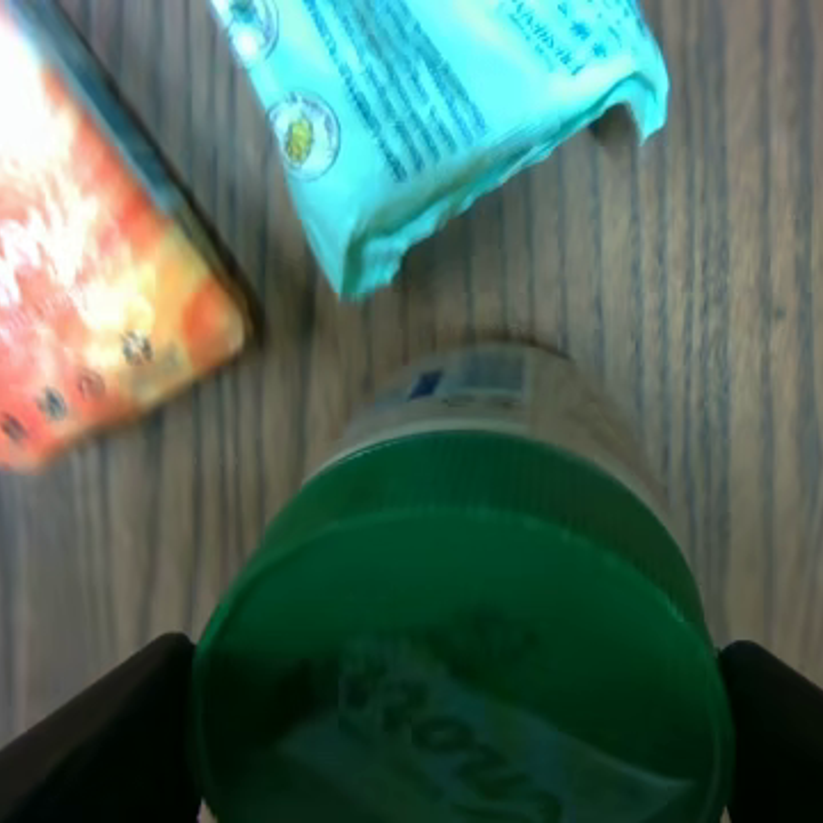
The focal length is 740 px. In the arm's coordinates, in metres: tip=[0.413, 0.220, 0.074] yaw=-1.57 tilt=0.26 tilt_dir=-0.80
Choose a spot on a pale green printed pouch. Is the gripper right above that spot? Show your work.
Pale green printed pouch: pixel (426, 92)
Where the gripper would land: (476, 680)
Error right in the image ≈ -0.001 m
Error up in the image ≈ 0.077 m
Image right, in the arm's axes = (cos(yaw), sin(yaw)) = (cos(-1.57), sin(-1.57)) = (0.001, -1.000)
Image up, in the arm's axes = (-sin(yaw), cos(yaw)) = (1.000, 0.001)
Move = error right * image right + error up * image up = -0.001 * (0.001, -1.000) + 0.077 * (1.000, 0.001) = (0.077, 0.001) m
New position = tip + move = (0.413, 0.220) + (0.077, 0.001) = (0.490, 0.221) m
Distance to move = sqrt(0.077^2 + 0.001^2) = 0.077 m
Lined up (within 0.02 m)? 0.077 >= 0.02, so no
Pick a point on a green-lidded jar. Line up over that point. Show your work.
Green-lidded jar: pixel (456, 673)
Where the gripper would land: (476, 680)
Error right in the image ≈ -0.005 m
Error up in the image ≈ 0.010 m
Image right, in the arm's axes = (cos(yaw), sin(yaw)) = (cos(-1.57), sin(-1.57)) = (0.001, -1.000)
Image up, in the arm's axes = (-sin(yaw), cos(yaw)) = (1.000, 0.001)
Move = error right * image right + error up * image up = -0.005 * (0.001, -1.000) + 0.010 * (1.000, 0.001) = (0.010, 0.005) m
New position = tip + move = (0.413, 0.220) + (0.010, 0.005) = (0.423, 0.225) m
Distance to move = sqrt(0.010^2 + 0.005^2) = 0.011 m
Lined up before the move (within 0.02 m)? 0.011 < 0.02, so yes
